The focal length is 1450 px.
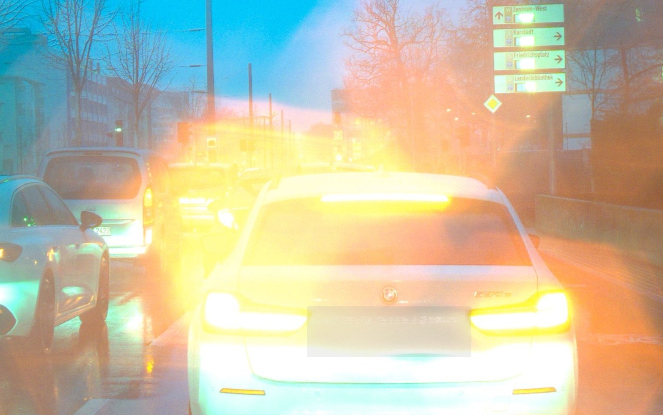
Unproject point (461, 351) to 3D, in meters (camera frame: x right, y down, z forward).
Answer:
(0.55, 0.61, 6.15)

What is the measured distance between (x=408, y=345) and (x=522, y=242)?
2.16ft

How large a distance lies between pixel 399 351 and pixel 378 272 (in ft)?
1.13

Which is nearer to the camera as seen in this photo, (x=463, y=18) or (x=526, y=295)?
(x=526, y=295)

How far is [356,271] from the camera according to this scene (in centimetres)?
616

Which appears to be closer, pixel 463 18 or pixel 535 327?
pixel 535 327

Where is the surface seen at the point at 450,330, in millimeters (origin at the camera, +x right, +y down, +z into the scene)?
(506, 518, 6145)

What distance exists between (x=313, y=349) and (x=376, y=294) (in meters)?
0.35

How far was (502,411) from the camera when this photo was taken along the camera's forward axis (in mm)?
6088

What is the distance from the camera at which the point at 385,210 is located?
6223mm

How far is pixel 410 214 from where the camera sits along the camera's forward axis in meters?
6.16

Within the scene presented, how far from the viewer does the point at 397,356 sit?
612 centimetres

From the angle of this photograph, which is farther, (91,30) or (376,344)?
(91,30)

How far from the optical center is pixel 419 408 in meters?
6.05

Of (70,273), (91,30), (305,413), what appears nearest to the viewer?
(305,413)

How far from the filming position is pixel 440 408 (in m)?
6.06

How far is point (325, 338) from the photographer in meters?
6.15

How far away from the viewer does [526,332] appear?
6162 millimetres

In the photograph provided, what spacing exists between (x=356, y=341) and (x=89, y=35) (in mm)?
29252

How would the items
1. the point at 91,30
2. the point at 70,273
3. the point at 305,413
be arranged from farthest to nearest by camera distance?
the point at 91,30 → the point at 70,273 → the point at 305,413

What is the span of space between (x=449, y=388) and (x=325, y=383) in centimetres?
53

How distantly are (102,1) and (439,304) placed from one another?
2953 cm

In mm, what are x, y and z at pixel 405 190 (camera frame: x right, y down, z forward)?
(325, -74, 6384)
